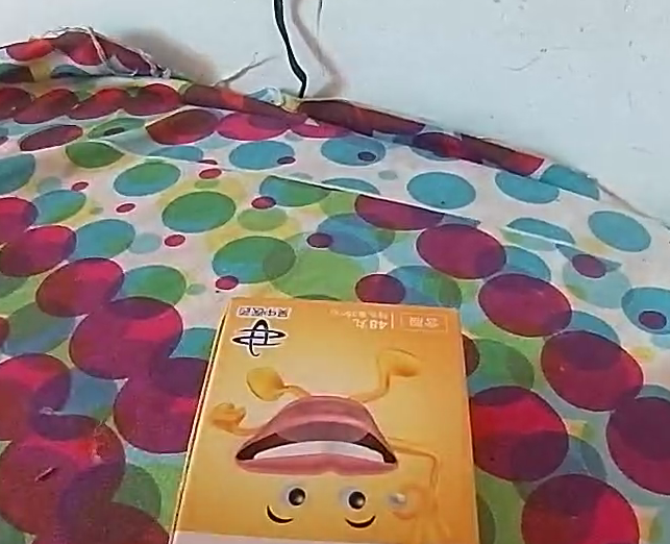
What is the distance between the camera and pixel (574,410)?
approx. 15.3 centimeters
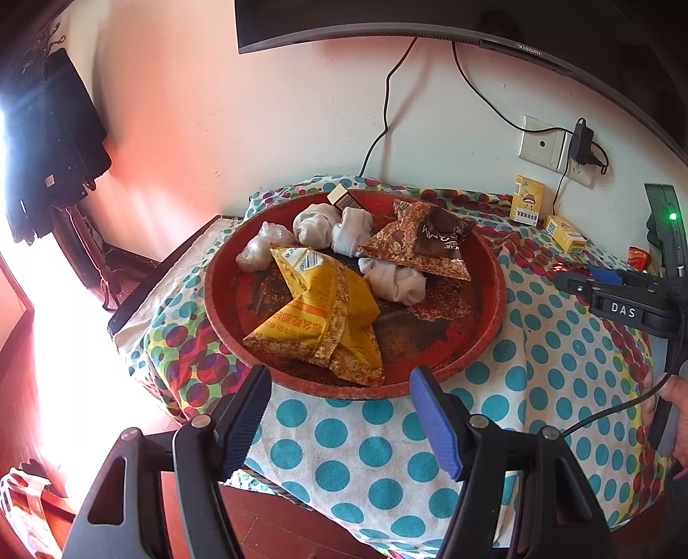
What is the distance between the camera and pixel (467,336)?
approx. 23.5 centimeters
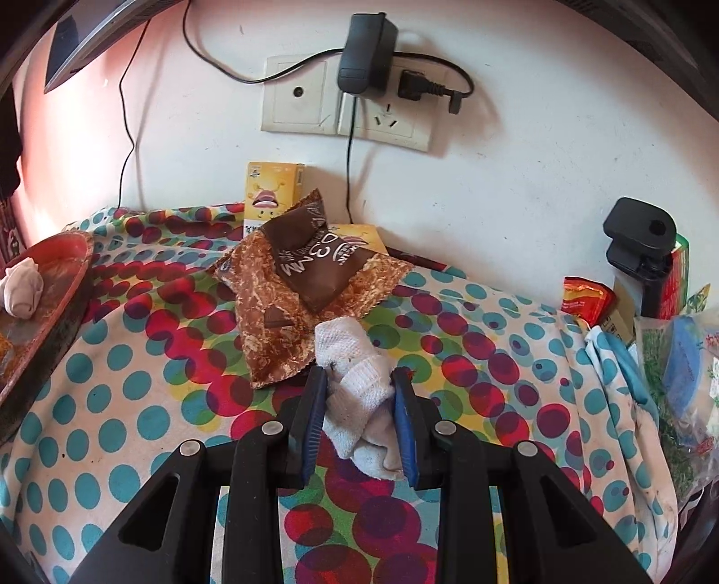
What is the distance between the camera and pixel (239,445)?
approx. 6.6 centimeters
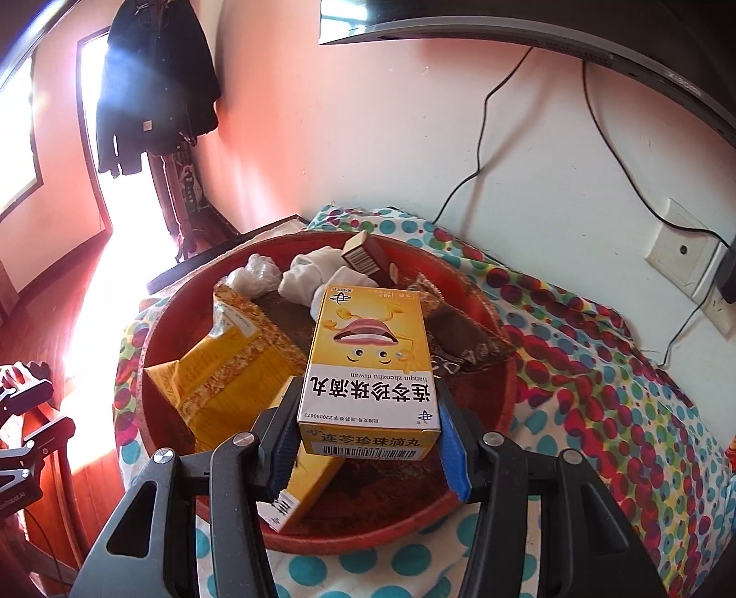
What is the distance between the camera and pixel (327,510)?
approx. 15.3 centimeters
